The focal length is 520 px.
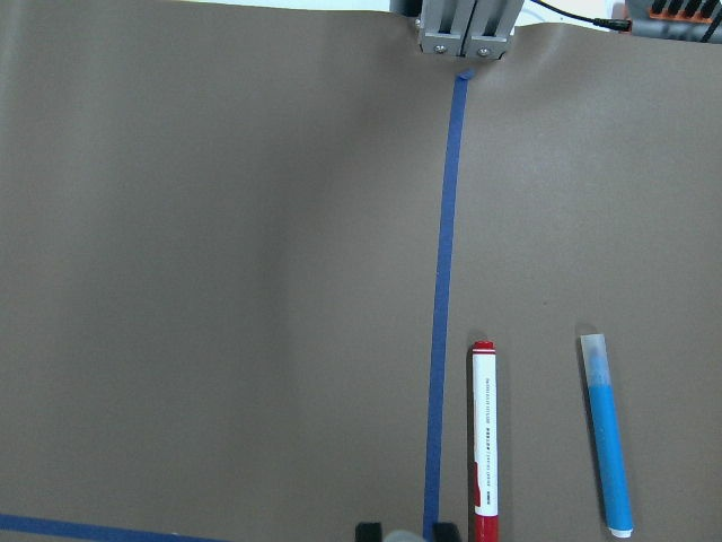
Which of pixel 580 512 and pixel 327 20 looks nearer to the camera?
pixel 580 512

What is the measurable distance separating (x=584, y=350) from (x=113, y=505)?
1.124 ft

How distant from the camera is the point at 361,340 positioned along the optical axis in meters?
0.37

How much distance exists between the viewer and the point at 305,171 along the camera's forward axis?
0.39m

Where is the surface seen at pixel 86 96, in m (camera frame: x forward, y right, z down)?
(0.403, -0.214, -0.134)

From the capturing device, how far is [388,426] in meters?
0.36

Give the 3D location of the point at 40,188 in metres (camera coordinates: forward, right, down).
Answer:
(0.393, -0.243, -0.061)

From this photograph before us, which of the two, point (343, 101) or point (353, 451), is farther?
point (343, 101)

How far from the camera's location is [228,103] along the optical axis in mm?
400

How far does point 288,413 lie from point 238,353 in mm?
55

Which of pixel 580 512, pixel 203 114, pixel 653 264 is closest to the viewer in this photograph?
pixel 580 512

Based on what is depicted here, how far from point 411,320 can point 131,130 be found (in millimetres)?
257

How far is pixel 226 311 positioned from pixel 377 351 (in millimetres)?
113

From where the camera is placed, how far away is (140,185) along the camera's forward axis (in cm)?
39.1

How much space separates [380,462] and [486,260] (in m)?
0.16

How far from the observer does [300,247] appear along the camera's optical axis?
0.38 m

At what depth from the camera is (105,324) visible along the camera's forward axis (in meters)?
0.38

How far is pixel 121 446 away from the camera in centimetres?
36.3

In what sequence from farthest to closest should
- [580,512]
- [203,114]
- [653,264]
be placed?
[203,114] → [653,264] → [580,512]

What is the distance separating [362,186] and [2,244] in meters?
0.27

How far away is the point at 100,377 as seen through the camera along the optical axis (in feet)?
1.22

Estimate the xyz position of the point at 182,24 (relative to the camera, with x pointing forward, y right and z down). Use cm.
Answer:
(41.0, -14.1, -19.3)

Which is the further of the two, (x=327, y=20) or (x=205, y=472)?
(x=327, y=20)
